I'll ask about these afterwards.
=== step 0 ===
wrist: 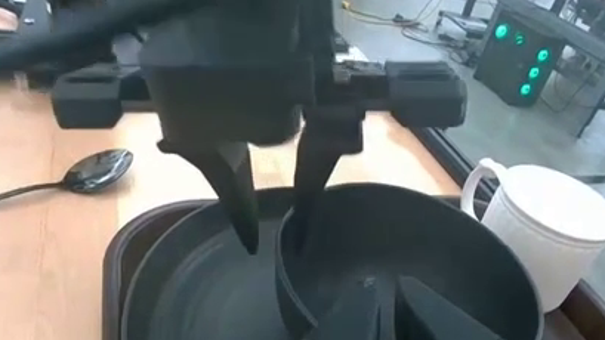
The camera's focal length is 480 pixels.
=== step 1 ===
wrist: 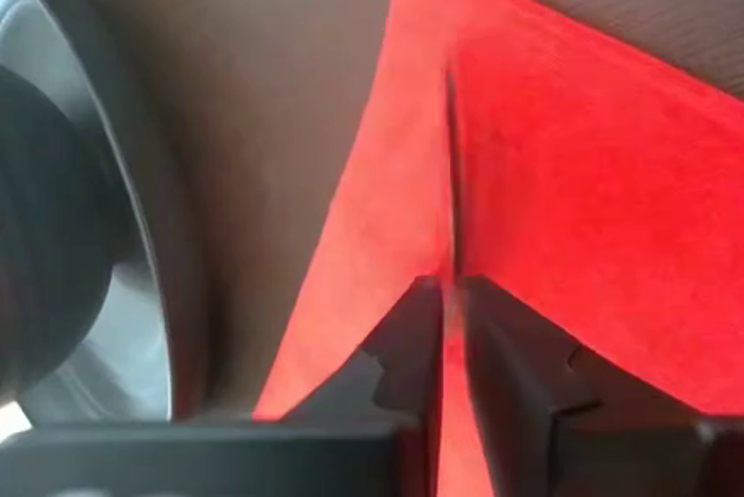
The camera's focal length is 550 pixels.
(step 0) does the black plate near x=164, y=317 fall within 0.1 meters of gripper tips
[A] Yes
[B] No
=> B
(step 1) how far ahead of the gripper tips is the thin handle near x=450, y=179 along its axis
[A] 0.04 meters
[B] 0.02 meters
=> B
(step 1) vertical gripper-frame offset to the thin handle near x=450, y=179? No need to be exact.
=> 0.02 meters up
